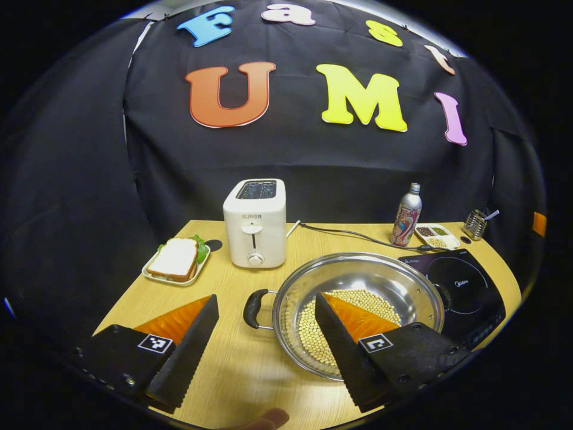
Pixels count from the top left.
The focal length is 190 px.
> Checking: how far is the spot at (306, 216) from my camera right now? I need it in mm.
The depth is 684 millimeters.
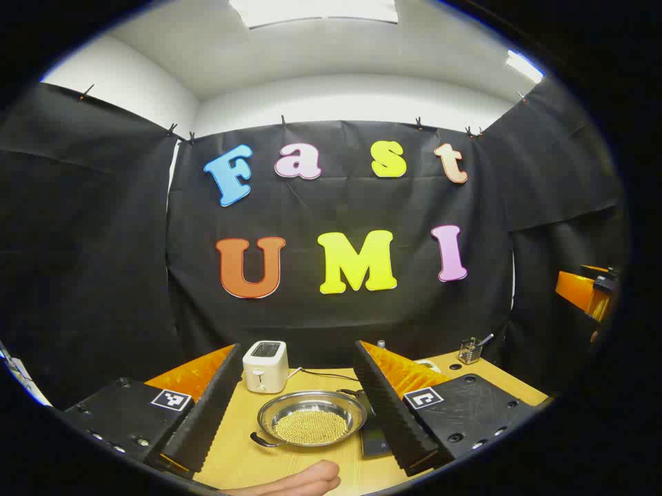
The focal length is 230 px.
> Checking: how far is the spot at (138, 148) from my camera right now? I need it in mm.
The depth is 659 millimeters.
